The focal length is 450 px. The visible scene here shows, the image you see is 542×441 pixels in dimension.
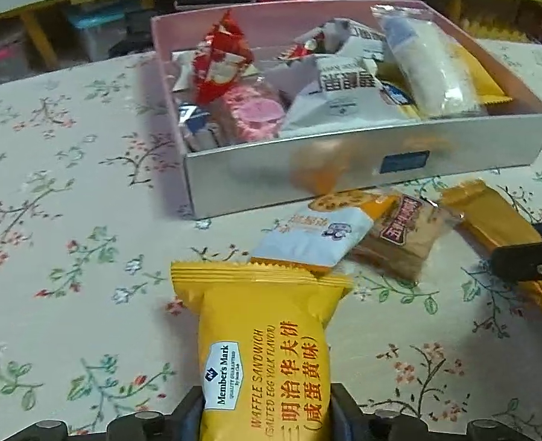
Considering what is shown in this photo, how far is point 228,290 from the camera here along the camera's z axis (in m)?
0.161

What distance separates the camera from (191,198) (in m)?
0.234

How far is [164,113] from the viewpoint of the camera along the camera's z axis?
315mm

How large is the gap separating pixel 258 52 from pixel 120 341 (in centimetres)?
27.9

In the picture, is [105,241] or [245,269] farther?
[105,241]

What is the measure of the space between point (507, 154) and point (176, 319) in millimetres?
239

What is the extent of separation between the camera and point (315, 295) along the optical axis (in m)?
0.167

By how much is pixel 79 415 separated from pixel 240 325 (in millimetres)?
92

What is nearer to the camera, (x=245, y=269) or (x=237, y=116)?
(x=245, y=269)

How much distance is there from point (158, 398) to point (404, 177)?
7.40 inches

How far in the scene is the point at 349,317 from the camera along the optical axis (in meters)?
0.209

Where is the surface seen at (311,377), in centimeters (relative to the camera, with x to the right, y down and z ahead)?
(1.3, 4.9, 13.3)

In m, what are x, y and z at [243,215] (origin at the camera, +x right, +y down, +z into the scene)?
(-0.015, -0.003, 0.250)

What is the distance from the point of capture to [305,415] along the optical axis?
0.124m

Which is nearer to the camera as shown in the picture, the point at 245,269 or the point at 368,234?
the point at 245,269

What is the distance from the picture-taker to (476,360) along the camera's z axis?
0.636 ft

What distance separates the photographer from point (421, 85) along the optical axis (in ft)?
0.915
